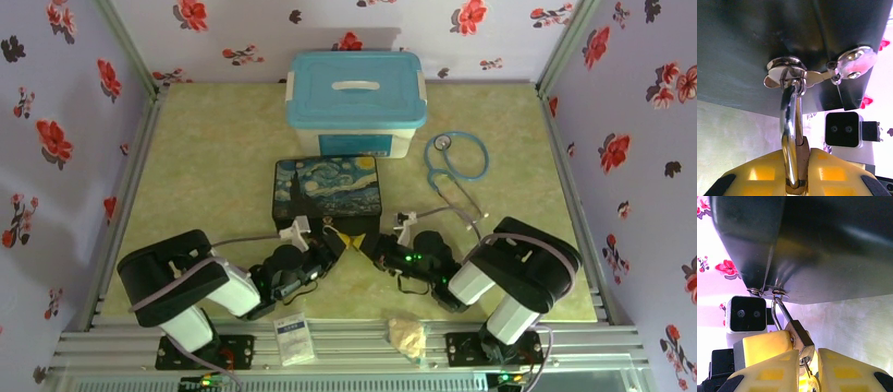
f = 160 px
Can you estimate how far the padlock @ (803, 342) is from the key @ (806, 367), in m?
0.024 m
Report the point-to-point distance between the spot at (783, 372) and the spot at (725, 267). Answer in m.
0.703 m
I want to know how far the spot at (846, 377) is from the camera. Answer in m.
0.061 m
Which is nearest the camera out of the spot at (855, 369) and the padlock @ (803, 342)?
the spot at (855, 369)
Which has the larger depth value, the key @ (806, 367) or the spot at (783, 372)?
the key @ (806, 367)
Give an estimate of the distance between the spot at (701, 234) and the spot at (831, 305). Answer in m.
0.685 m
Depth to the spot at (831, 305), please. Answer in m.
0.224 m
